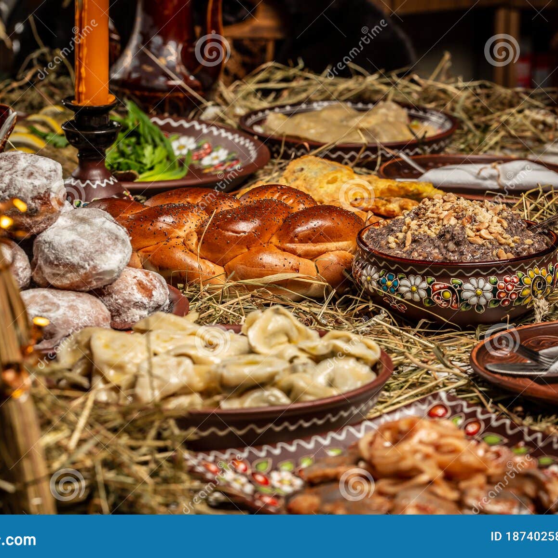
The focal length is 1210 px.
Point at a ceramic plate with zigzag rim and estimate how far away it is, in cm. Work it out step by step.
Location: (350, 148)
Opposite edges: (239, 127), (451, 137)
Size in the image = √((451 - 239)² + (137 - 127)²) = 212 px
Physical size ≈ 25.2 cm
Depth = focal length × physical size / size in the image = 1210 × 25.2 / 212 = 143.8 cm
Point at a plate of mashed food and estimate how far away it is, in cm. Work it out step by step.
Location: (350, 129)
Opposite edges: (239, 127), (454, 131)
Size in the image = √((454 - 239)² + (131 - 127)²) = 215 px
Physical size ≈ 26.1 cm
Depth = focal length × physical size / size in the image = 1210 × 26.1 / 215 = 146.9 cm
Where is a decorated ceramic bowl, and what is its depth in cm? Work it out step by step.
Location: (281, 415)
Opposite edges: (187, 438), (380, 392)
Size in the image = √((380 - 187)² + (438 - 392)²) = 198 px
Physical size ≈ 14.4 cm
Depth = focal length × physical size / size in the image = 1210 × 14.4 / 198 = 88.0 cm
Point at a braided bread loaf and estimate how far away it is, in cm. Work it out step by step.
Location: (240, 235)
Opposite edges: (90, 205), (354, 247)
Size in the image = √((354 - 90)² + (247 - 205)²) = 267 px
Physical size ≈ 24.7 cm
Depth = focal length × physical size / size in the image = 1210 × 24.7 / 267 = 111.9 cm
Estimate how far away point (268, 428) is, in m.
0.87
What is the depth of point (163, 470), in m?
0.85
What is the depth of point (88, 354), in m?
0.89
